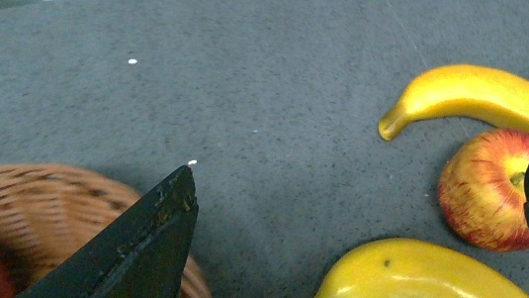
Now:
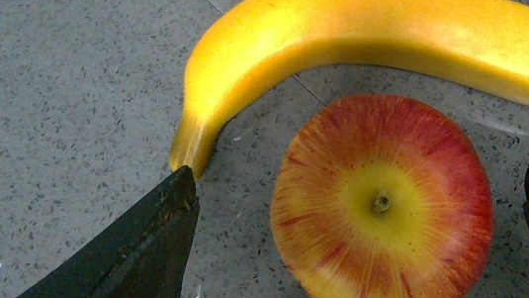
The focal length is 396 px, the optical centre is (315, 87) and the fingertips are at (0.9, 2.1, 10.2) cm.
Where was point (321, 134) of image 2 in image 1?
[502, 134]
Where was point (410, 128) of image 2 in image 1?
out of view
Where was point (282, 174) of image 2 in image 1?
[476, 143]
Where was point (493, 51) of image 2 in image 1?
out of view
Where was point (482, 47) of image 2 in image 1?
out of view
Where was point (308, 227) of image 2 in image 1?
[487, 166]
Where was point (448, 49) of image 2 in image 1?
out of view
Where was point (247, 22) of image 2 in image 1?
[459, 75]
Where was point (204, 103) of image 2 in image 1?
[413, 103]
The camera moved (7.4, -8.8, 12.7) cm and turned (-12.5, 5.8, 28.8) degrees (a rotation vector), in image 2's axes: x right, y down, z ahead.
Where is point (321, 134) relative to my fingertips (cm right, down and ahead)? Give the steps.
In image 1: (502, 134)
Lens distortion: small
Without the rotation = (502, 134) rotated by (12.5, -5.8, -28.8) degrees = (438, -34)
Disparity in y = -34 - 134 = -168 px
Pixels from centre = -34 - 87 = -121 px
Depth = (focal length × move down - pixels from centre × move ahead) / disparity = (396 × (-8.8) - (-121) × 12.7) / (-168) = (-3484.8 - (-1536.7)) / (-168) = -1948.1 / (-168) = 11.6 cm
Right of the camera = (x - centre x) × depth / focal length = (321 - 315) × 11.6 / 396 = 0.2 cm
Down from the camera = (y - centre y) × depth / focal length = (134 - 87) × 11.6 / 396 = 1.4 cm
Offset = (right, down, depth) - fingertips = (0.2, 1.4, 11.6) - (0.9, 2.1, 10.2) = (-0.7, -0.7, 1.4) cm
Between the fingers? no
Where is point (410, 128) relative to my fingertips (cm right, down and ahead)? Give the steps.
In image 1: out of view, so can't triangulate
Depth by eye ≈ 11.3 cm
Right of the camera = (x - centre x) × depth / focal length = (410 - 315) × 11.3 / 396 = 2.7 cm
Down from the camera = (y - centre y) × depth / focal length = (128 - 87) × 11.3 / 396 = 1.2 cm
Offset = (right, down, depth) - fingertips = (2.7, 1.2, 11.3) - (0.9, 2.1, 10.2) = (1.8, -0.9, 1.1) cm
Between the fingers? maybe
